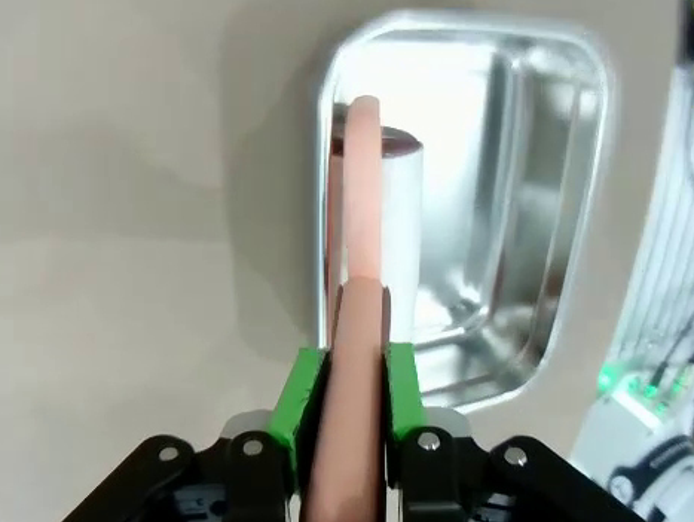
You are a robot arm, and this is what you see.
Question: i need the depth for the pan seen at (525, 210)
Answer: About 10.6 inches

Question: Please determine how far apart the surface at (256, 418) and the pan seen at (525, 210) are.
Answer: About 7.6 inches

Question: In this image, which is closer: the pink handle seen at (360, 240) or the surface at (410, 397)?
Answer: The surface at (410, 397)

